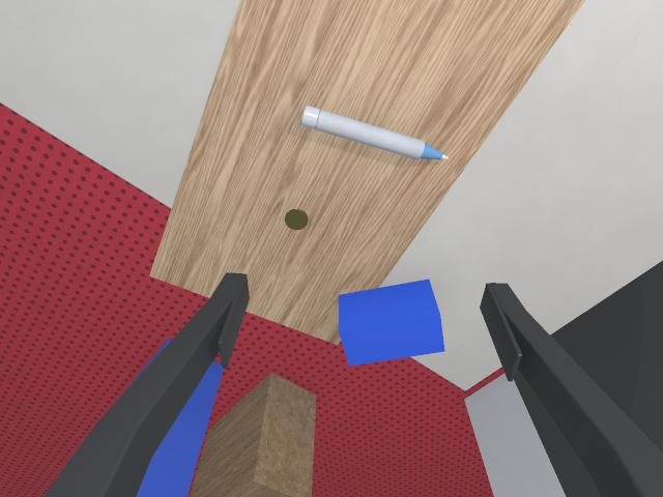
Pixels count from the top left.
Left or right: which way must the jaws travel to line up with the block?
Options: left | right
right
Along the approach vector, what's the offset from the TCP to the coin?
Options: 0.21 m | 1.03 m | 0.10 m | 0.47 m
0.21 m
Need to know: does aligning with the coin require a leftward move of the jaws?
Options: No | Yes
Yes
How far ahead of your fingertips is the block, counting only the way the gripper faces?
Options: 0.10 m | 0.06 m | 0.26 m | 0.16 m
0.16 m
